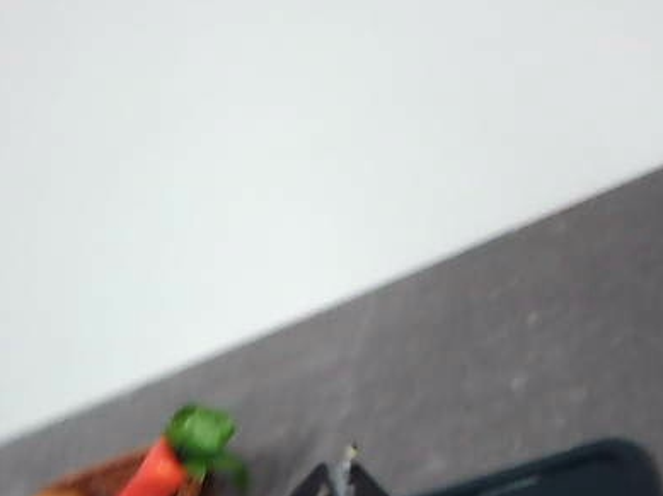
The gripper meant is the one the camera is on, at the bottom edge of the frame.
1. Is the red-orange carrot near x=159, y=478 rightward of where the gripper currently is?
Nope.
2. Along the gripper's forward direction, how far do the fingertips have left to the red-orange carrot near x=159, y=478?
About 0.352 m.
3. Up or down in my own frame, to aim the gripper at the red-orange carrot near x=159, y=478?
Down.
